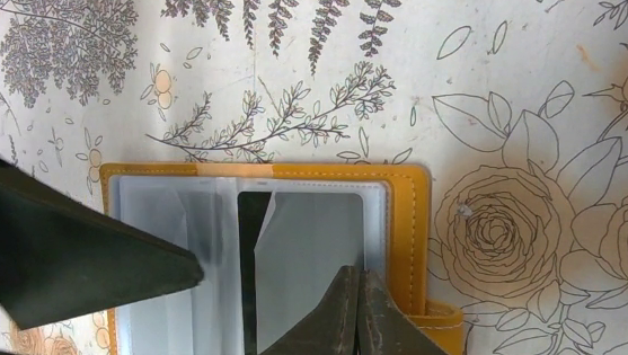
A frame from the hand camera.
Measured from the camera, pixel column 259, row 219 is 0.179m away.
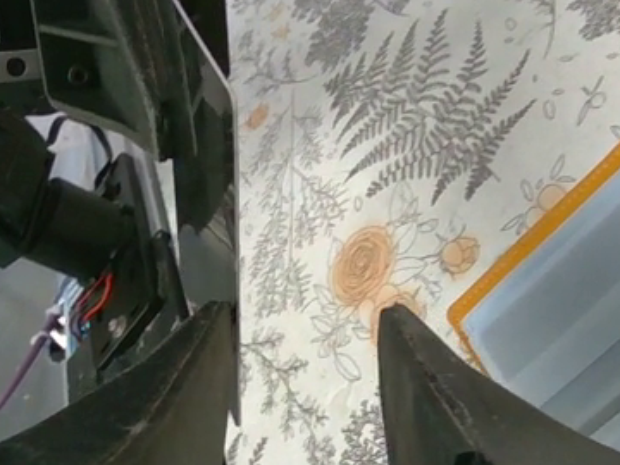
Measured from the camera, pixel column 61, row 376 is 0.546m away.
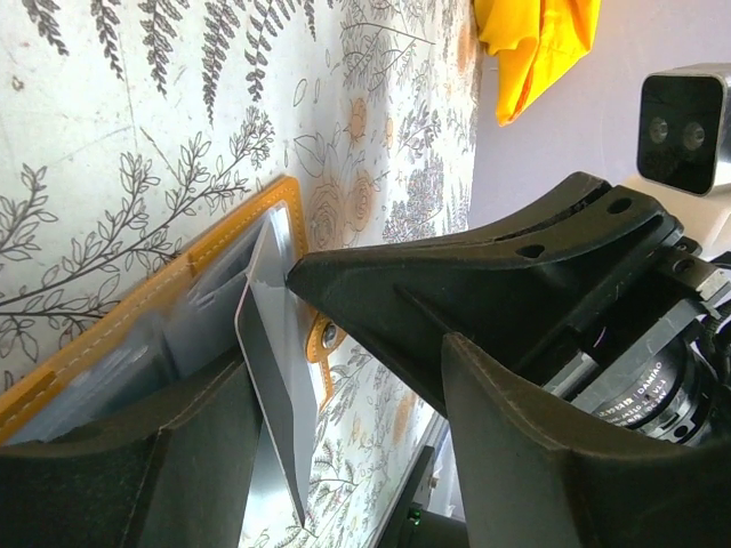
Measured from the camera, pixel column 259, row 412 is 0.138m away.
